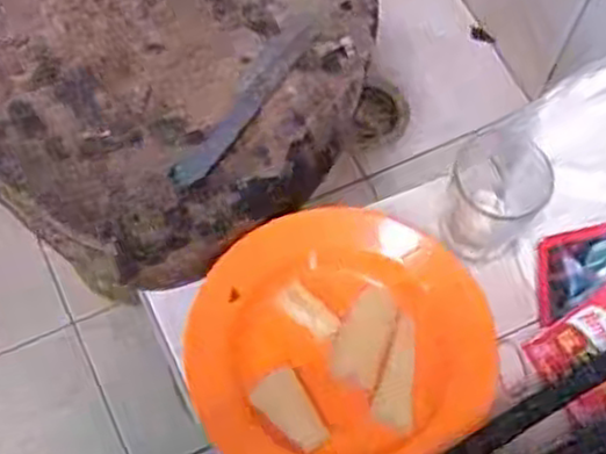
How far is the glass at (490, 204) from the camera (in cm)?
61.0
